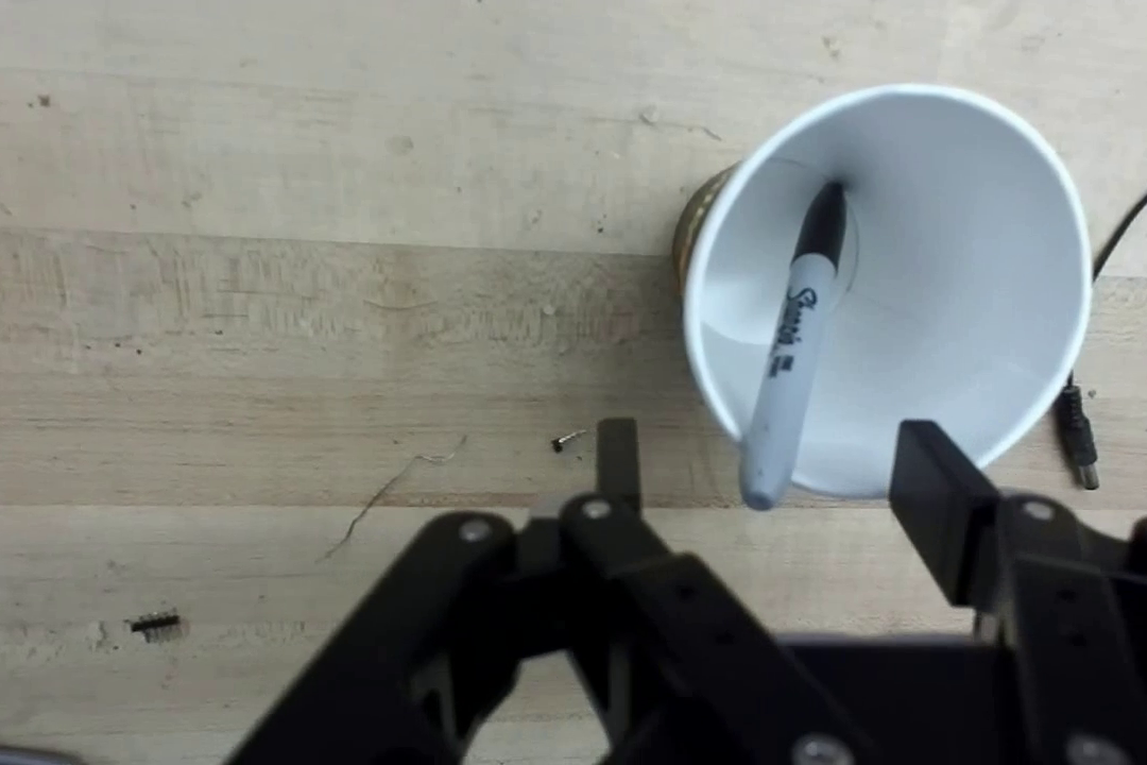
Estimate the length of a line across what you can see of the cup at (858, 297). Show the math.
Physical size ≈ 8.7 cm
Opposite edges: (686, 350), (1085, 228)
Apparent size = sqrt((1085 - 686)^2 + (350 - 228)^2) = 417 px
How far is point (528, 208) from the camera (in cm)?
25.5
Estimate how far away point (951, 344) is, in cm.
20.2
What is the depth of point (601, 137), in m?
0.252
